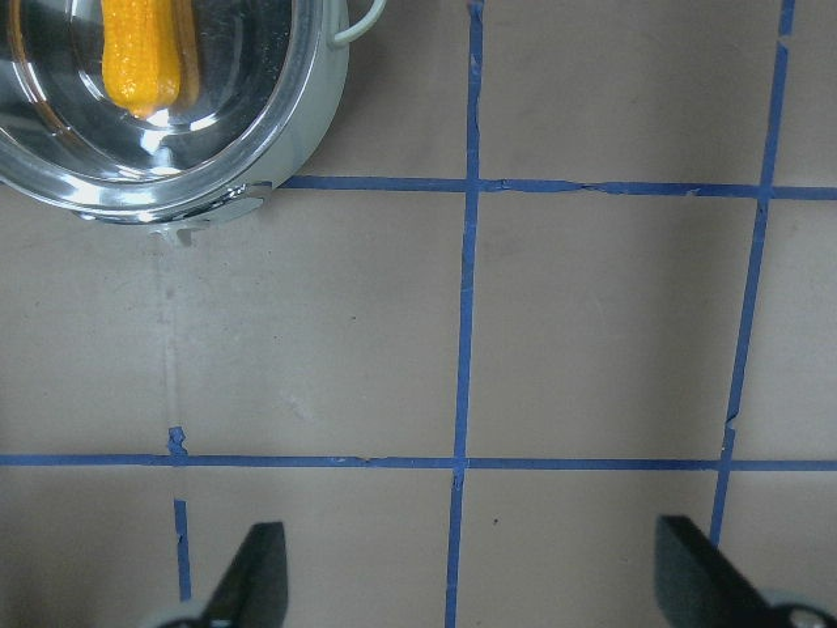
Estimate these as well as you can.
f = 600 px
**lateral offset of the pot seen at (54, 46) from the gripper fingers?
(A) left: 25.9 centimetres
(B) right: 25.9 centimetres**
A

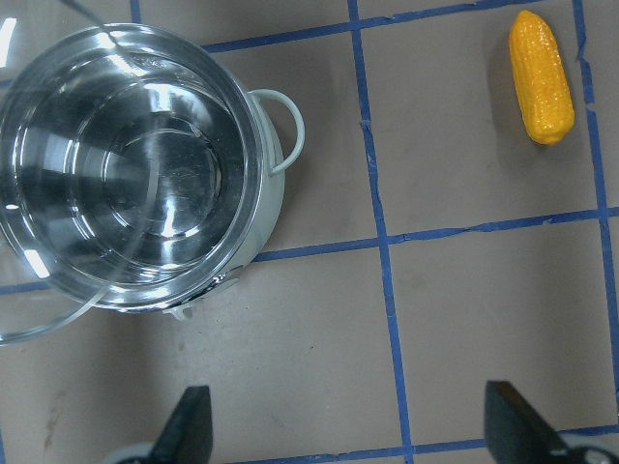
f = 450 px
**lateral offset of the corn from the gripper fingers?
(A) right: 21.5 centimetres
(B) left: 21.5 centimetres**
A

